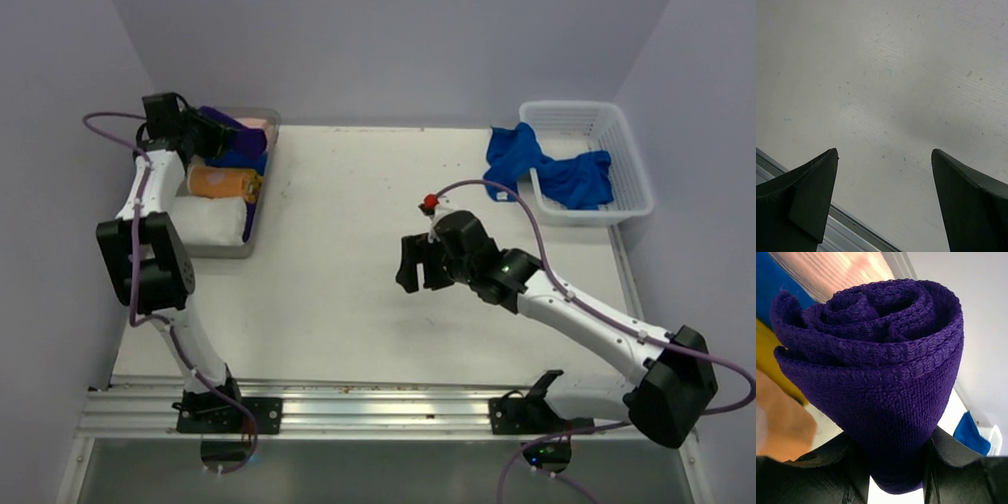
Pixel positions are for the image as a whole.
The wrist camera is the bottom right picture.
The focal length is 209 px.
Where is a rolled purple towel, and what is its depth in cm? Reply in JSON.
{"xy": [879, 370], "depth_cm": 5.7}
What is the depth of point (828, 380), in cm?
5.9
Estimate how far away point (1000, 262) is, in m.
0.237
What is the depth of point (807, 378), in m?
0.062
